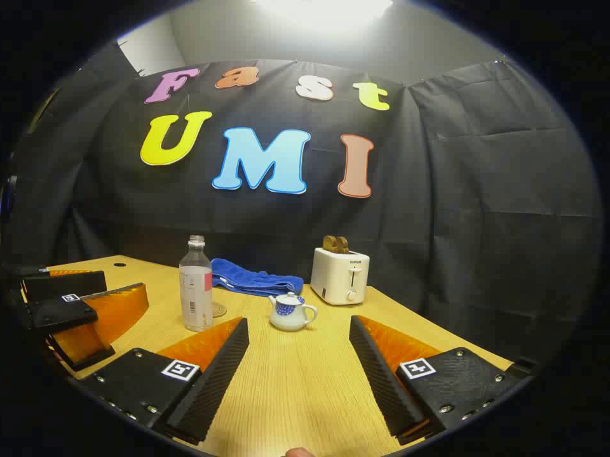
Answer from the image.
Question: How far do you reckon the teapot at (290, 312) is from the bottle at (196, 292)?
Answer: 0.188 metres

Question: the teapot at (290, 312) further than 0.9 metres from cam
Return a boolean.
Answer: false

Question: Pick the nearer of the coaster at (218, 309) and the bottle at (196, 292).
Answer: the bottle

